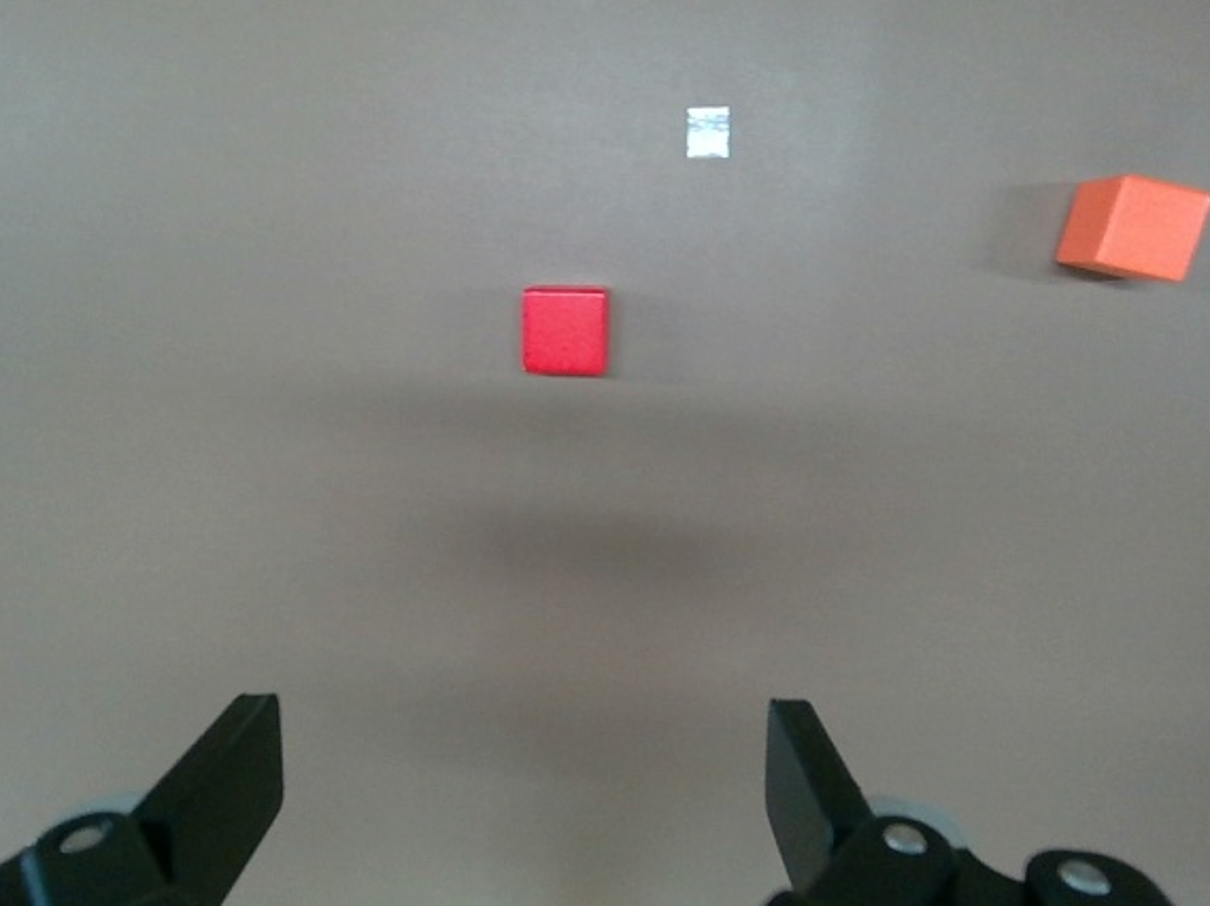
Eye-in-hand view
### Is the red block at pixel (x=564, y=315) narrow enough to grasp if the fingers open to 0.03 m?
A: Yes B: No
B

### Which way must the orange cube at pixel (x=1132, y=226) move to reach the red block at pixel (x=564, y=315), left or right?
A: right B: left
B

